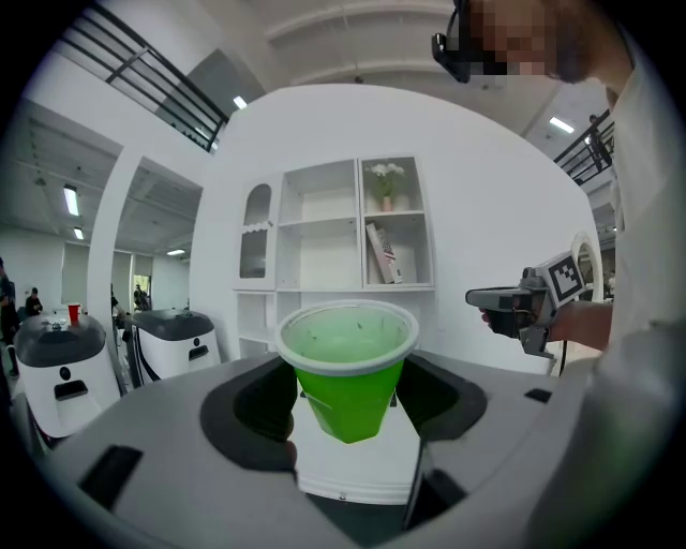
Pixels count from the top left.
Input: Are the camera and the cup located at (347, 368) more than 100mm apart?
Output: No
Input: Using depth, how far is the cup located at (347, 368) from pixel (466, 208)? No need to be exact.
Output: About 1071mm
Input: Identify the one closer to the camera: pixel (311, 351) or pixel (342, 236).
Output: Pixel (311, 351)
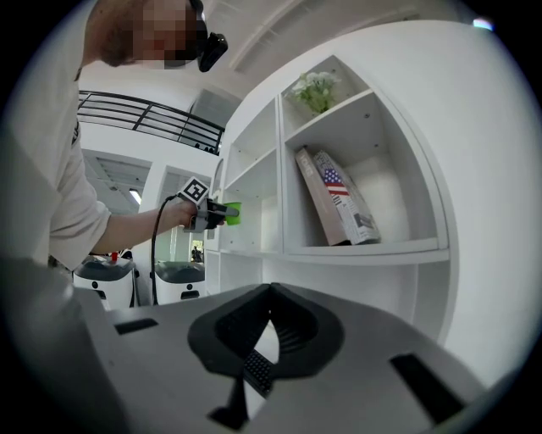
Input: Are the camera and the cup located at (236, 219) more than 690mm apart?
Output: No
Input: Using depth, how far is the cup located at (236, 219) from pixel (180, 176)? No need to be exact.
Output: About 2162mm
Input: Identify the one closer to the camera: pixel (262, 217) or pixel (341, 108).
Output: Pixel (341, 108)
